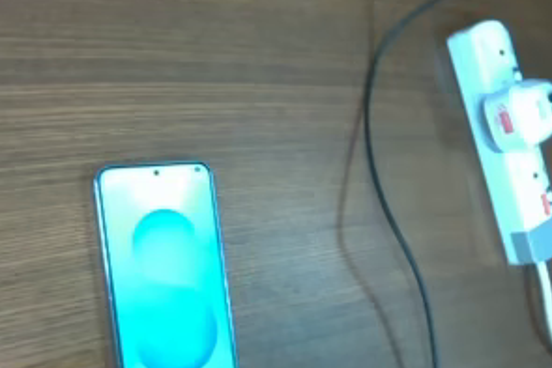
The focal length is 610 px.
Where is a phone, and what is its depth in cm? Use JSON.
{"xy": [156, 198], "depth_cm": 33.7}
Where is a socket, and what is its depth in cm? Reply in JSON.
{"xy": [481, 43], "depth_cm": 48.5}
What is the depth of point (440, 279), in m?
0.47
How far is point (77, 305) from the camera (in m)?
0.32
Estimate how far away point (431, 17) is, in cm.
49.5
